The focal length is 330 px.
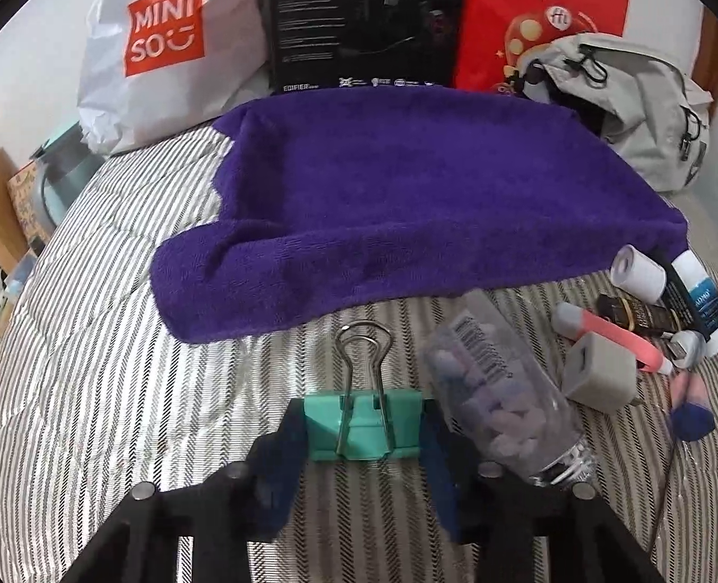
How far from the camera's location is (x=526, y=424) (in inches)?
3.61

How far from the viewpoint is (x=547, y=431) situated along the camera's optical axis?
8.8 cm

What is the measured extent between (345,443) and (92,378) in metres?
0.141

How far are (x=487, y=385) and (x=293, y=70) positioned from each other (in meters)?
0.374

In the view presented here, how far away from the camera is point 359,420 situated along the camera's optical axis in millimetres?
107

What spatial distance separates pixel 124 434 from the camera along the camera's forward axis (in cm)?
11.1

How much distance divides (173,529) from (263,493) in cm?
2.8

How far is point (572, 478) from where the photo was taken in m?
0.079

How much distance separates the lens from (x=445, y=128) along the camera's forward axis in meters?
0.270

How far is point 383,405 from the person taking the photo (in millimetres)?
106

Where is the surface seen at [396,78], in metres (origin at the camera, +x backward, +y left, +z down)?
(-0.324, -0.042, -0.253)

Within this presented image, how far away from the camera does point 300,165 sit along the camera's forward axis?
8.81 inches

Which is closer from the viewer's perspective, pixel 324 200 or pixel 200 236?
pixel 200 236

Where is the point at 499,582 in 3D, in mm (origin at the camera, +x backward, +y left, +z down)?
(-36, -25, 51)

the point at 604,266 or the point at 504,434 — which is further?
the point at 604,266

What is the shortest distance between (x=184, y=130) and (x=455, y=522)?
416 mm

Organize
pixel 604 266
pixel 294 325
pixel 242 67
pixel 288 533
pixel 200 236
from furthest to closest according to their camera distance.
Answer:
pixel 242 67
pixel 604 266
pixel 294 325
pixel 200 236
pixel 288 533

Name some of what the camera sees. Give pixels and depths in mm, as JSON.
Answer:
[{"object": "striped bed", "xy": [103, 382], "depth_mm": 126}, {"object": "teal binder clip", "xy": [363, 424], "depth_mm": 106}]
